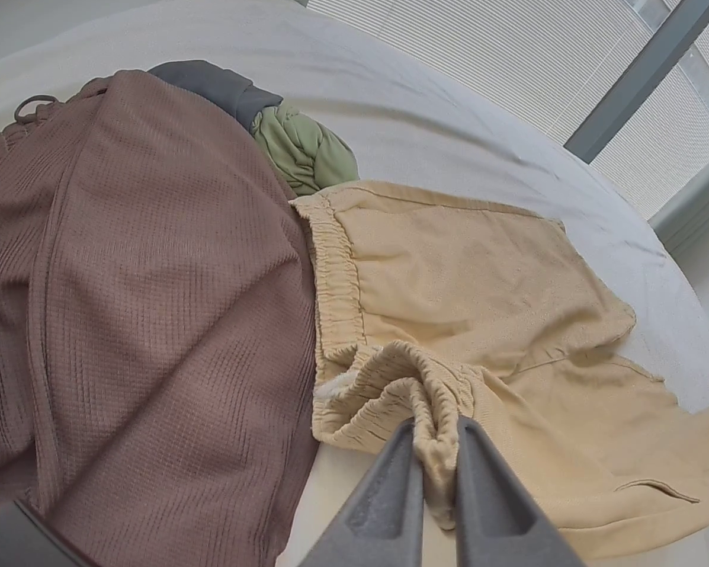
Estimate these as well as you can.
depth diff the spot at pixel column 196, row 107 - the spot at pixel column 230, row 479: 8.6 centimetres.
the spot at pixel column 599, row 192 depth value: 82.4 centimetres.
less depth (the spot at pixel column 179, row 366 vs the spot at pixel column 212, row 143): The spot at pixel column 179, row 366.
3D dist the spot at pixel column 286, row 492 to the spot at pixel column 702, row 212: 217.6 centimetres.
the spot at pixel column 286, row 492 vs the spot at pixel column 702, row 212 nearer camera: The spot at pixel column 286, row 492.
